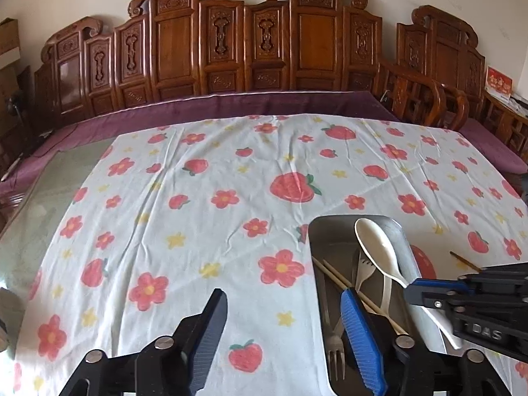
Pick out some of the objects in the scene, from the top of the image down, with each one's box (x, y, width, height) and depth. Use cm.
- wooden chopstick: [312, 256, 96, 79], 29.2 cm
- metal fork: [315, 270, 30, 111], 24.5 cm

